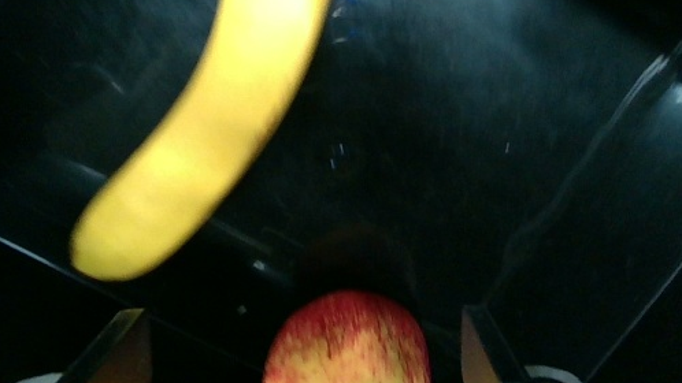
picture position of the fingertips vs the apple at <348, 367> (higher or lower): higher
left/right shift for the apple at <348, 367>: 1.2 cm to the right
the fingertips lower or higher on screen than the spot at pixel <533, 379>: higher
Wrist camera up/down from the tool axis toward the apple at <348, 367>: down
